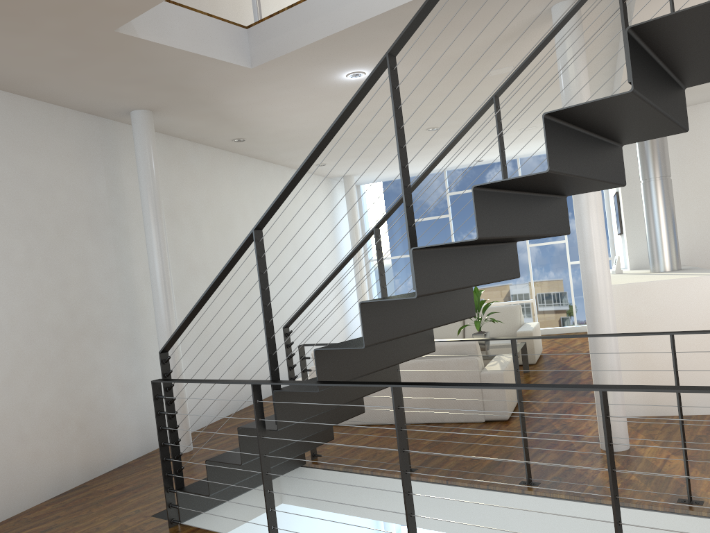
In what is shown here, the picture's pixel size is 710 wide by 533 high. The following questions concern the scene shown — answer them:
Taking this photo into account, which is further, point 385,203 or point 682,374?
point 385,203

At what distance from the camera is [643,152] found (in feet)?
15.5

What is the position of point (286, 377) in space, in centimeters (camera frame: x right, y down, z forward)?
(-72, 99, 646)

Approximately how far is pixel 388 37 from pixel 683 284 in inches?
90.9

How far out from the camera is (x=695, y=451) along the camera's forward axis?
10.3 feet

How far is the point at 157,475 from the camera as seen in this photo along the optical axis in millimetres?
3821

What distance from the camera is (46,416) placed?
143 inches

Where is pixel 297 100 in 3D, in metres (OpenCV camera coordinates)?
(-0.42, -1.32, 4.49)

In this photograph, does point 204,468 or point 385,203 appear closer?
point 204,468

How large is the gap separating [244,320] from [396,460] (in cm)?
267

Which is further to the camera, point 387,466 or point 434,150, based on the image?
point 434,150

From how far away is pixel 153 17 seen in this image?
125 inches

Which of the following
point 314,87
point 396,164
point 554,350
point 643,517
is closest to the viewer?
point 643,517

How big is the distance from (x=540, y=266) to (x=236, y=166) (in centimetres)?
444

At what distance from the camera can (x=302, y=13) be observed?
3.44m

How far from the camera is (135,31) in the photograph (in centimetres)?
308

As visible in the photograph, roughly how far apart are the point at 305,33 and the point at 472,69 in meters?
1.35

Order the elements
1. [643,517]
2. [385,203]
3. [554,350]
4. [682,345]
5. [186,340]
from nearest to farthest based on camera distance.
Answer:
[643,517], [682,345], [186,340], [554,350], [385,203]

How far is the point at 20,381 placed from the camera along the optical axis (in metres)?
3.50

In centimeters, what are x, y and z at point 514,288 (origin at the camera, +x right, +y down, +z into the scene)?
(219, 8, 845)

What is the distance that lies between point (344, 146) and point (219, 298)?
2043mm

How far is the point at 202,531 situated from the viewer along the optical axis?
2.84 m

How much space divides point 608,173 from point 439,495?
5.94ft
